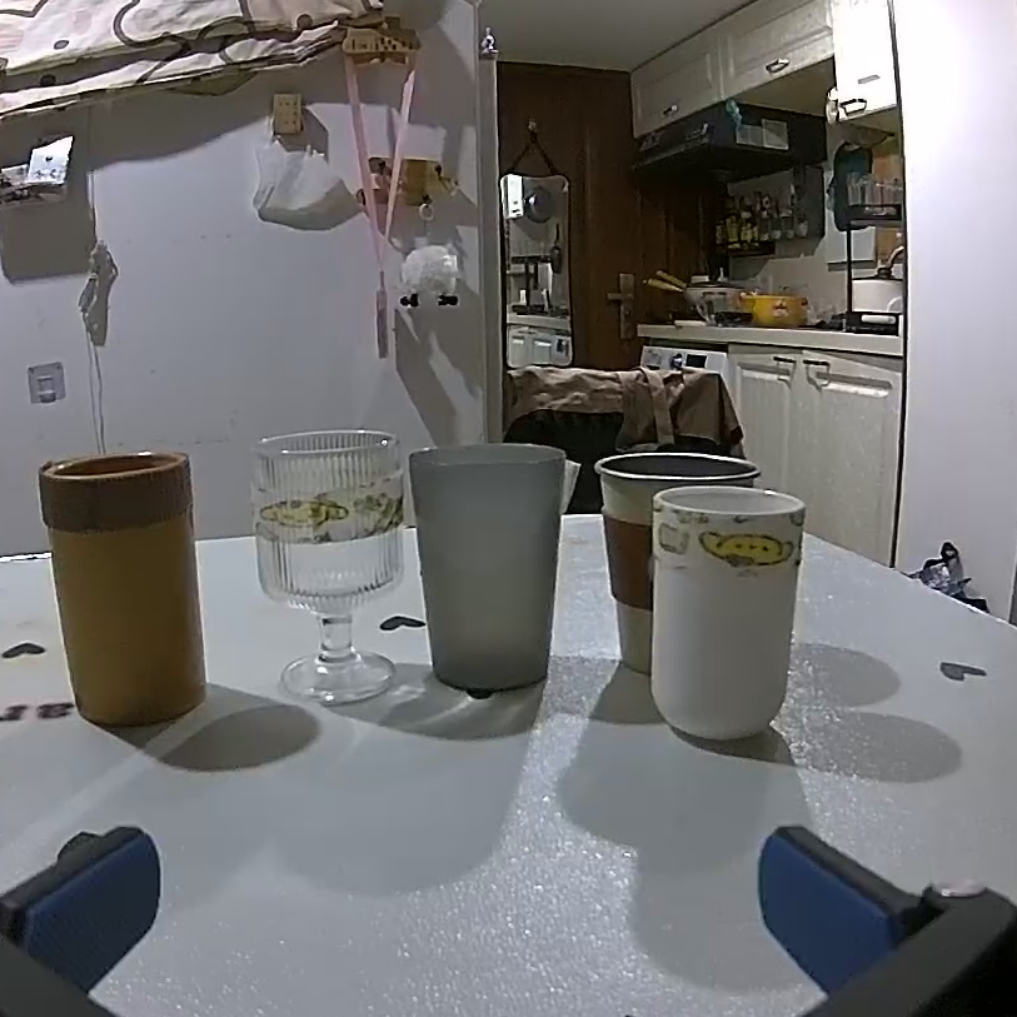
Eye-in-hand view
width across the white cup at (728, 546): 0.059 m
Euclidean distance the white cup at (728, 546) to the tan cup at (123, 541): 0.256 m
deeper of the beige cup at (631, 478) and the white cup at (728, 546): the beige cup
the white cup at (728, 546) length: 0.109 m
